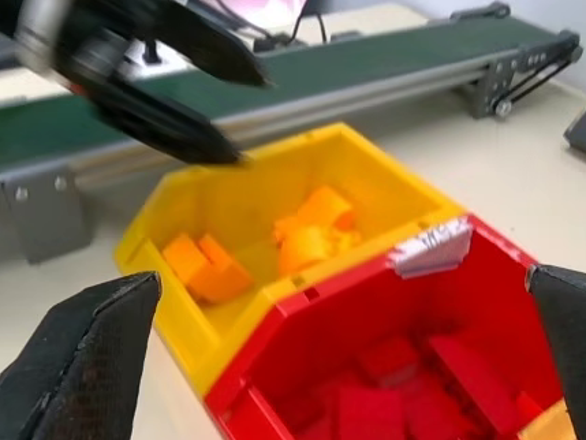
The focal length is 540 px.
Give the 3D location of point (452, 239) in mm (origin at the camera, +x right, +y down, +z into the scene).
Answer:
(87, 11, 291)

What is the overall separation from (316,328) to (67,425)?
19.5 cm

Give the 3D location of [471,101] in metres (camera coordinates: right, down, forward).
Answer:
(0.191, -0.126, 0.576)

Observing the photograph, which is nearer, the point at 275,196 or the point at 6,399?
the point at 6,399

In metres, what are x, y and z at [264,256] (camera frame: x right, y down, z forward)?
(-0.020, 0.025, 0.372)

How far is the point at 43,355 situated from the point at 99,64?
0.21m

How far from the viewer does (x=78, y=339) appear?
0.07m

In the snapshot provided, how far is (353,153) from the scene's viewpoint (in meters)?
0.37

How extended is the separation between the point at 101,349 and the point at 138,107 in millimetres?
197

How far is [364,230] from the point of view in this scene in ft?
1.24

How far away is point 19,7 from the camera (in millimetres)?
252

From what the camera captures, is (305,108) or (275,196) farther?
(305,108)

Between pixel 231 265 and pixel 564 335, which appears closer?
pixel 564 335

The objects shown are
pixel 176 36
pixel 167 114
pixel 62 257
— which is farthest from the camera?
pixel 62 257

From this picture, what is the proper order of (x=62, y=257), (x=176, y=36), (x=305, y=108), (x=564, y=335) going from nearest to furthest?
(x=564, y=335), (x=176, y=36), (x=62, y=257), (x=305, y=108)

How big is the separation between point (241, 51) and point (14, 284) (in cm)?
20.3

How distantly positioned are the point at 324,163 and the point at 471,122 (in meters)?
0.27

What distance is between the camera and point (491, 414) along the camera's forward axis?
25.7 centimetres

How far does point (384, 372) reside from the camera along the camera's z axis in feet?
0.94

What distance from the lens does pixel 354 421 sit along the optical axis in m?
0.24

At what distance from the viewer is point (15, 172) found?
313 millimetres

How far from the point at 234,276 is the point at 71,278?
0.11 meters

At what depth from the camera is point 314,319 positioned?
0.25 metres
